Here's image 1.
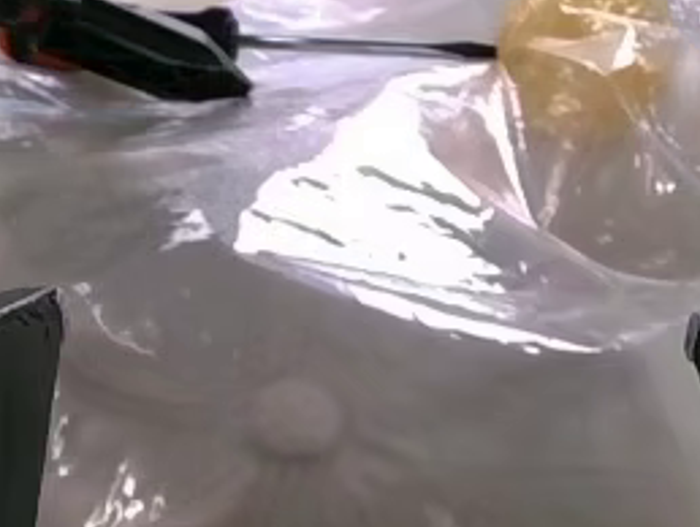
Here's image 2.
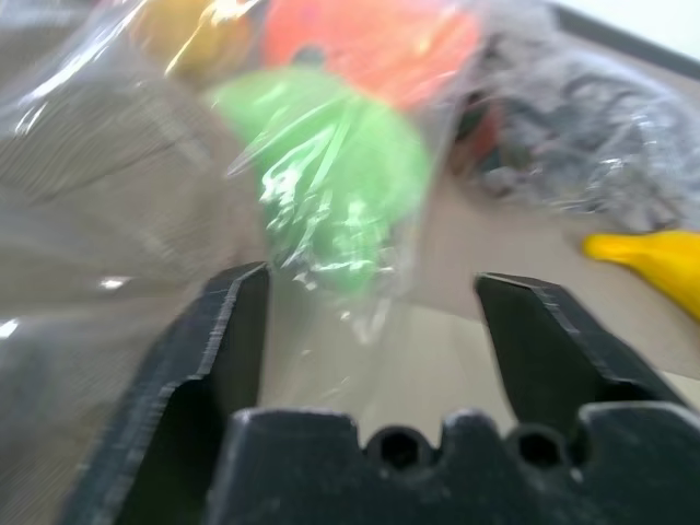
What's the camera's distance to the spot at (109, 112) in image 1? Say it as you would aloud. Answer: Three hundred forty-five millimetres.
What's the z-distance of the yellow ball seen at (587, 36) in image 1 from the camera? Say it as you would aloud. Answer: Three hundred fifty-one millimetres.
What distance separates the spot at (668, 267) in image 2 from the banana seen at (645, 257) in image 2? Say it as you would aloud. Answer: Eleven millimetres.
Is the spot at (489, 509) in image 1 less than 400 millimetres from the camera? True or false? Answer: True.
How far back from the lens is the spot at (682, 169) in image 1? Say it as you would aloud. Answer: Three hundred forty-nine millimetres.
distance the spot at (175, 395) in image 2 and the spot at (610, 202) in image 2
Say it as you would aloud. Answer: Two hundred forty millimetres.
